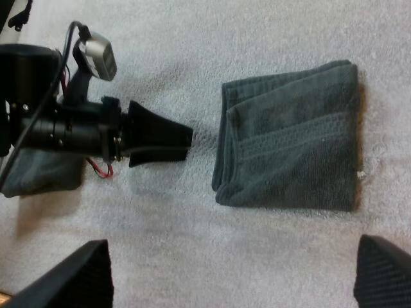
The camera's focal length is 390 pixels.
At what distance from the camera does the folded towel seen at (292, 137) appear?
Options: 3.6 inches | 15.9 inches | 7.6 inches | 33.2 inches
15.9 inches
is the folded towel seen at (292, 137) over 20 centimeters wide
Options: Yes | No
No
